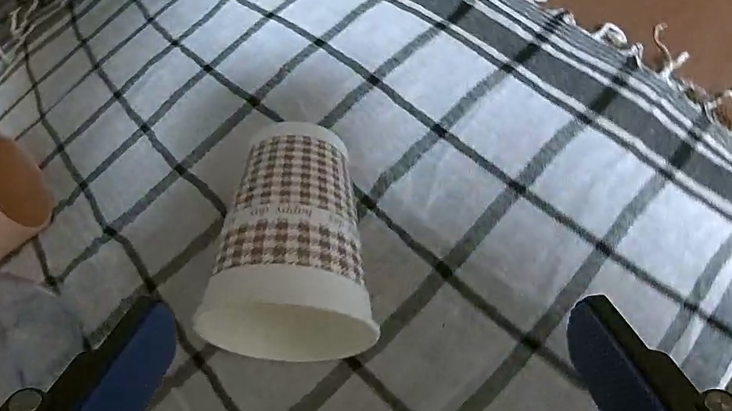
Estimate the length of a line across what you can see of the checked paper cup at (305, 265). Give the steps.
Real size ≈ 10.2 cm
Edge pixels: (276, 359), (344, 146)
Size in the image = √((344 − 276)² + (359 − 146)²) = 224 px
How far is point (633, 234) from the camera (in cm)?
20.7
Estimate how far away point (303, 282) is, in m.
0.160
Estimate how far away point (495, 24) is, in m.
0.290
